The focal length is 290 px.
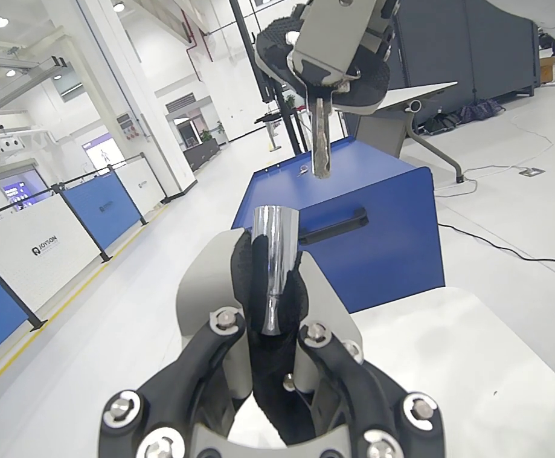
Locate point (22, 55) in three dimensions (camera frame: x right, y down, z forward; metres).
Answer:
(-4.417, -3.019, 4.911)

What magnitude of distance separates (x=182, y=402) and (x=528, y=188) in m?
2.577

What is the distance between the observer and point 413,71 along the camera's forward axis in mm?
3835

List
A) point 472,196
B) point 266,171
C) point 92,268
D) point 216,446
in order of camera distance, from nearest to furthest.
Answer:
point 216,446
point 266,171
point 472,196
point 92,268

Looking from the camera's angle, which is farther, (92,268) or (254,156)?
(254,156)

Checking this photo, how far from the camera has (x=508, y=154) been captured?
256.9cm

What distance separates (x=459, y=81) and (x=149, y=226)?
522.8 cm

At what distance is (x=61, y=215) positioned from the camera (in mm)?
3640

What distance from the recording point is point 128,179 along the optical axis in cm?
535.5

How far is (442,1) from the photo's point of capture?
3.547m

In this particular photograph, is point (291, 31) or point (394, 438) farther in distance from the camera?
point (291, 31)

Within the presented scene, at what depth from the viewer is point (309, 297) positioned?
102mm

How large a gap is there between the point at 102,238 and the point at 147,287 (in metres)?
2.129

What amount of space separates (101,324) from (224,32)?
7266 millimetres

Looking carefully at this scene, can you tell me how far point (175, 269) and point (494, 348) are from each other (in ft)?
9.096

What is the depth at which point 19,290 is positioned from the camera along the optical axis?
279.0 cm

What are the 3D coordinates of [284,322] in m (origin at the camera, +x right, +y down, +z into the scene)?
(0.003, 0.036, 0.107)

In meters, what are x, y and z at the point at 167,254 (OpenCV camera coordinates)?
(-1.292, 0.300, 3.372)

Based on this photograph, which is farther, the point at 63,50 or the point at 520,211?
the point at 63,50

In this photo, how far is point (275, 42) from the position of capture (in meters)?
0.126

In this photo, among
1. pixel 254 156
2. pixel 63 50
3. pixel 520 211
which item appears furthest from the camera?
pixel 254 156

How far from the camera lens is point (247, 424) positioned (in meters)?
0.421

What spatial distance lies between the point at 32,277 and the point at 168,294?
184.7 cm
